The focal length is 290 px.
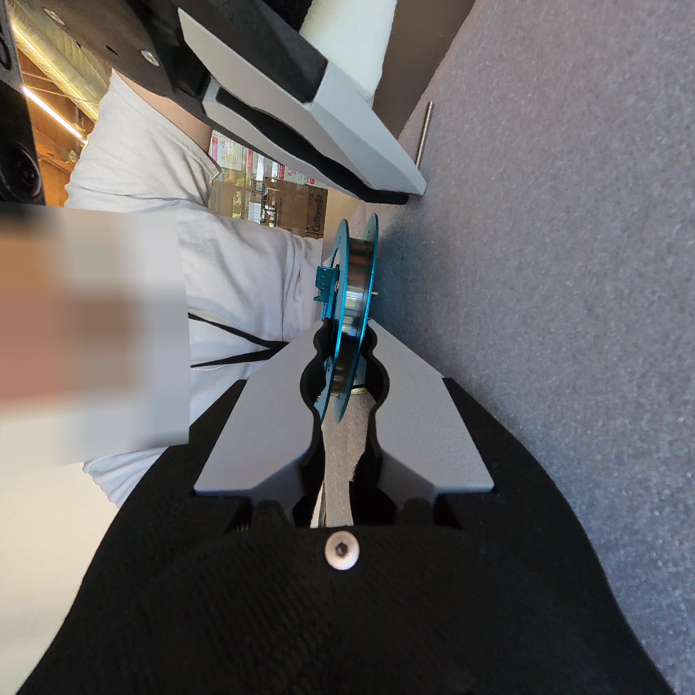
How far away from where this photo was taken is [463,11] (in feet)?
0.400

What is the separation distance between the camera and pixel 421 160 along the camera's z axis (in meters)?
0.145

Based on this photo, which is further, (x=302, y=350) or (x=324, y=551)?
(x=302, y=350)

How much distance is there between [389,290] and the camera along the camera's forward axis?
0.169m

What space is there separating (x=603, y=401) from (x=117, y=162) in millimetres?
490

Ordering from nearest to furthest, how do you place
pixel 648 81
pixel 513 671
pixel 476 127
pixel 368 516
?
pixel 513 671 → pixel 648 81 → pixel 476 127 → pixel 368 516

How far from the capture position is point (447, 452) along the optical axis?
0.071 metres

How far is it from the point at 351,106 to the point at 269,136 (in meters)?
0.046

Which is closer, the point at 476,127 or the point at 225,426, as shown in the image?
the point at 225,426

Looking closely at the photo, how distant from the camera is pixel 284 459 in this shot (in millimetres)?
69

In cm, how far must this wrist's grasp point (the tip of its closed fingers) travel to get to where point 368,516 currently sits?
11.5

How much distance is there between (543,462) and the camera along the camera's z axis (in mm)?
77

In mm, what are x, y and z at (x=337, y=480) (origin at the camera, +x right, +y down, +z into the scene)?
(-8, 109, 239)

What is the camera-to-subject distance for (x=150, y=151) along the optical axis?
1.150ft

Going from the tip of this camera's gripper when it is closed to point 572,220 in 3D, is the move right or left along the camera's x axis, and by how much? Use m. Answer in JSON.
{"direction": "right", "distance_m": 0.059}

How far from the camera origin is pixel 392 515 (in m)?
0.146

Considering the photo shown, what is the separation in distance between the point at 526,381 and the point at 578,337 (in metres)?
0.018

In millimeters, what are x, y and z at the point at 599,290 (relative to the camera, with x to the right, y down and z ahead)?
(58, -13, 67)

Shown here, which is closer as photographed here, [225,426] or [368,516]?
[225,426]

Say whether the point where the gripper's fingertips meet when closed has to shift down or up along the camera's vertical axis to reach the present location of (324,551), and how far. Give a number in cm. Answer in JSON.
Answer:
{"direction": "down", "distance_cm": 4.9}

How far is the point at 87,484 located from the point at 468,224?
8.673 ft

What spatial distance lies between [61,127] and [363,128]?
501.8 cm

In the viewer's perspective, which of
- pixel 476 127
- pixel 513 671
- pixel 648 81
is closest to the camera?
pixel 513 671

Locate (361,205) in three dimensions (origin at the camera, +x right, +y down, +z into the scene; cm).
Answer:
(1.1, -11.0, 22.6)

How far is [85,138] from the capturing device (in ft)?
11.138

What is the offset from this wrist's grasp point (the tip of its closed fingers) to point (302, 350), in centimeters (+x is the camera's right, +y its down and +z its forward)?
(-1.5, 1.4, -4.4)

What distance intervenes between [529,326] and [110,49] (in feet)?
0.604
